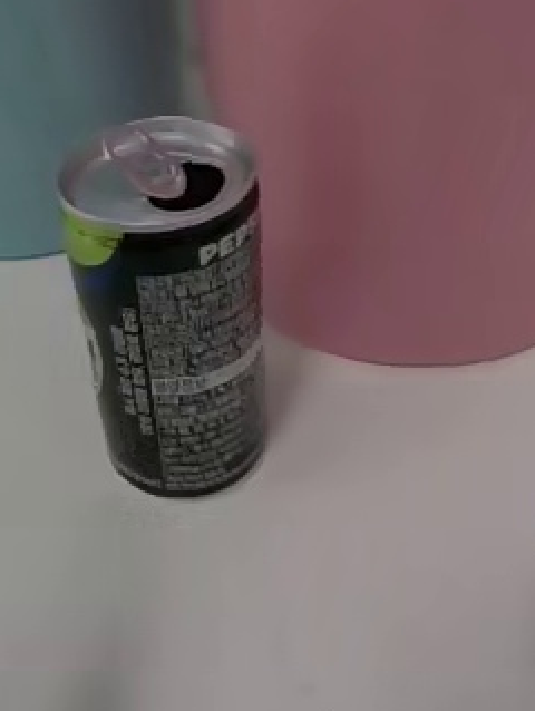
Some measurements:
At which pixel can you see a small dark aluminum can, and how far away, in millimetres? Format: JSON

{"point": [170, 310], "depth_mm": 219}

